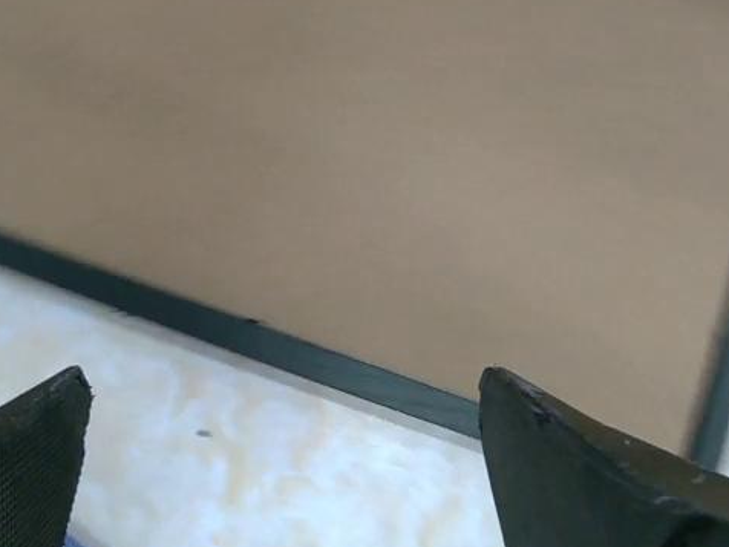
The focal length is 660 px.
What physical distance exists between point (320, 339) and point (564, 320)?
117 millimetres

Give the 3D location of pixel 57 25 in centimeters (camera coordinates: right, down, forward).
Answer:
(-14.0, -11.3, 28.9)

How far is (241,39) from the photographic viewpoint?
0.991ft

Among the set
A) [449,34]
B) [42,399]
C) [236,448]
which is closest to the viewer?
[42,399]

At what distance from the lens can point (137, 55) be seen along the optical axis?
29.4 centimetres

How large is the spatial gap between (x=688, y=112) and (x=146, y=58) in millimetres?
259

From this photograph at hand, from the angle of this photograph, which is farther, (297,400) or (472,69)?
(472,69)

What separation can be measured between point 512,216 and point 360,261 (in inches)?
3.00

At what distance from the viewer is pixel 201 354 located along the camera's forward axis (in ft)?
0.950

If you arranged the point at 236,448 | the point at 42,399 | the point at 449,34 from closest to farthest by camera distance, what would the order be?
the point at 42,399
the point at 236,448
the point at 449,34

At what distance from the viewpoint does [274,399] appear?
294 mm

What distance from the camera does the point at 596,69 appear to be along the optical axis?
33.3 centimetres

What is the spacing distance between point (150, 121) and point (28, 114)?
0.055 m

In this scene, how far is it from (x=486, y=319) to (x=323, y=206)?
3.65 inches

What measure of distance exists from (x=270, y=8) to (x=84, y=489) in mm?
232

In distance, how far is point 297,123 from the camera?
1.003 ft

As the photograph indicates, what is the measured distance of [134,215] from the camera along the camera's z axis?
0.289m

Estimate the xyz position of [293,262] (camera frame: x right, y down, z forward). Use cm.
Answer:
(-3.3, -0.5, 30.2)

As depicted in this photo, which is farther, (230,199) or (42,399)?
(230,199)

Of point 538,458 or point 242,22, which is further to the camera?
point 242,22

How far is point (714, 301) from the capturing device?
1.123 ft

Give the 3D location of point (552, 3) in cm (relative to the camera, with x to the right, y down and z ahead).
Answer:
(8.8, -12.8, 33.2)

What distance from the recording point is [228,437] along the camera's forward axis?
0.288 metres
